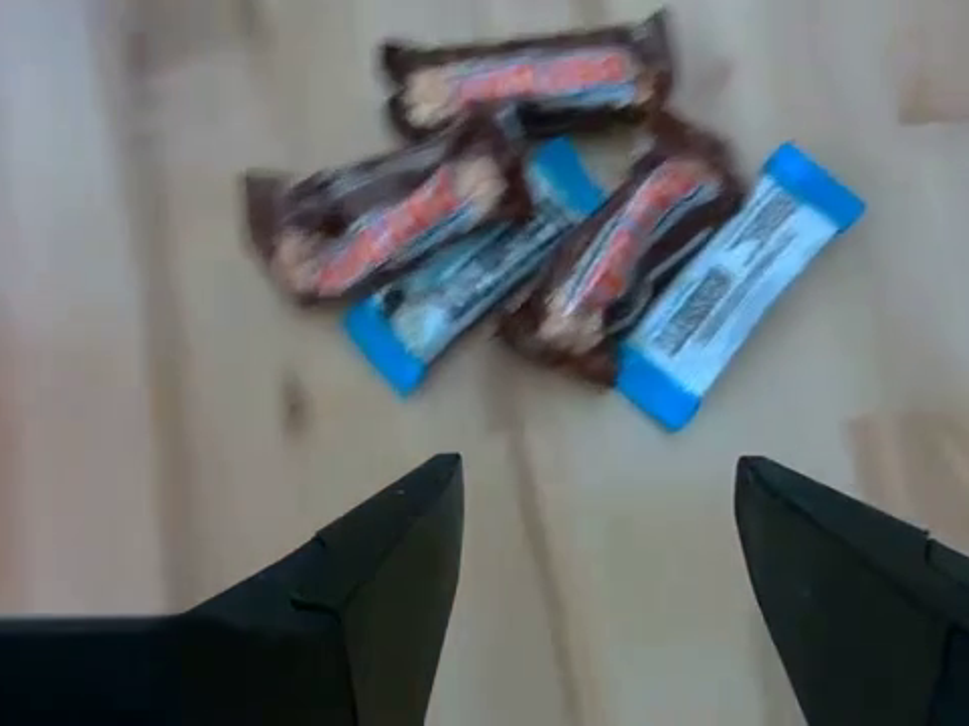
1. How much approach distance remains between the fingertips and the dark brown candy bar at (628, 249)?
1) 10 centimetres 2) 1 centimetre 3) 5 centimetres 4) 2 centimetres
1
2. Tell the distance of the fingers tips to the brown PayDay bar at (584, 79).
1) 15 centimetres 2) 28 centimetres
1
3. Report the horizontal and vertical correction that brings the gripper in line with the dark brown candy bar at (628, 249).
1) right by 2 centimetres, down by 2 centimetres 2) right by 2 centimetres, up by 2 centimetres
2
